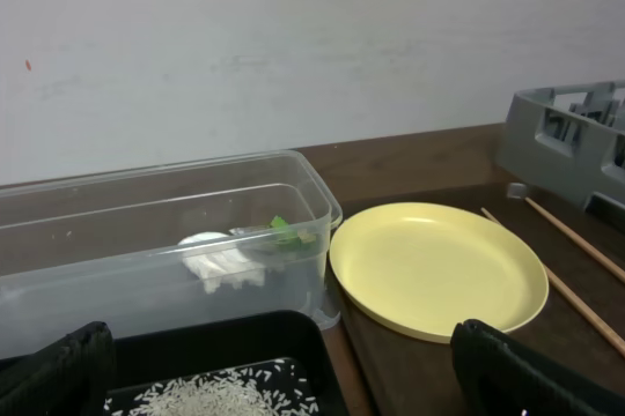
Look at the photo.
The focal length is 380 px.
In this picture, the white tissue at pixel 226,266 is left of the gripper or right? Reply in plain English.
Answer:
Relative to the gripper, the white tissue at pixel 226,266 is on the left.
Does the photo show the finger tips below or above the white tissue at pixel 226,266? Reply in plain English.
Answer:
The finger tips appear below the white tissue at pixel 226,266 in the photo.
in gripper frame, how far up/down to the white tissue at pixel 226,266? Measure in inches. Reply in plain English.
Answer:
For the arm to point straight at the white tissue at pixel 226,266, its up/down shift in gripper coordinates is 3.0 inches down.
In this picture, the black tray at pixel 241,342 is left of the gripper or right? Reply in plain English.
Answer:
Relative to the gripper, the black tray at pixel 241,342 is on the left.
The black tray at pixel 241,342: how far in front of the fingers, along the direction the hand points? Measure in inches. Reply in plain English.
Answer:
The remaining forward travel before the fingers are even with the black tray at pixel 241,342 is 5.0 inches.
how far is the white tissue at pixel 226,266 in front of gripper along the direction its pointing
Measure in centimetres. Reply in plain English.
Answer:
In the pointing direction, the distance still to close between the jaws and the white tissue at pixel 226,266 is 14.4 centimetres.
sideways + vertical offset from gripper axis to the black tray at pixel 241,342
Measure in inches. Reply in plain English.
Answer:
To line the gripper up with the black tray at pixel 241,342 in its own frame, it should move 1.1 inches left and 5.2 inches down.
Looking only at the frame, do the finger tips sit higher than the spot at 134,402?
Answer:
Yes.
